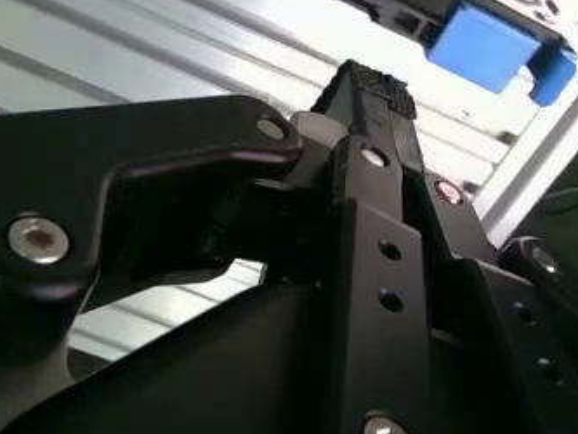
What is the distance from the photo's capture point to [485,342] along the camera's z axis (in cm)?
9.3

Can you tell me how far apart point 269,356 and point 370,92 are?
0.090m

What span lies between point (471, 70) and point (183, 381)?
0.150 meters

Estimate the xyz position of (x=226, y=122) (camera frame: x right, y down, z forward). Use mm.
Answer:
(-10, -15, 110)

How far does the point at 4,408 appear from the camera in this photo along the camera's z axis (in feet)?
0.231

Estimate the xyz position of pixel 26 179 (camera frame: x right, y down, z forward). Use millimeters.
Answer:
(-30, -4, 81)

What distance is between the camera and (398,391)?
7.5 cm

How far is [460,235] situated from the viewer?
0.118m

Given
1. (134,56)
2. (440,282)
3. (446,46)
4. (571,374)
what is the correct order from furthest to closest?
(134,56), (446,46), (440,282), (571,374)

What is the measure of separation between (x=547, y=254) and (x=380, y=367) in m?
0.059

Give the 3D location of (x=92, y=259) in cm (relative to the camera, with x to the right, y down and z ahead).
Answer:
(-2.1, 0.4, 7.6)

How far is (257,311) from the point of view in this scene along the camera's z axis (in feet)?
0.288

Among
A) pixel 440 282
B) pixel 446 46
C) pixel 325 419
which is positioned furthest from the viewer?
pixel 446 46

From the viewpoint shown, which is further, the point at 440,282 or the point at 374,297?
the point at 440,282

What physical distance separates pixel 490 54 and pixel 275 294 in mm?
130

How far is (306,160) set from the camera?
0.400 feet

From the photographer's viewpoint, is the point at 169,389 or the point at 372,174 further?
the point at 372,174

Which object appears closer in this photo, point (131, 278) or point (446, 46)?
point (131, 278)

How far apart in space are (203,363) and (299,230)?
4.2 centimetres

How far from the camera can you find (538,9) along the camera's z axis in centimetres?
19.6

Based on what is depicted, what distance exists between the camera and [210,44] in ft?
1.215

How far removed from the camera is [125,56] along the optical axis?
37.8 cm
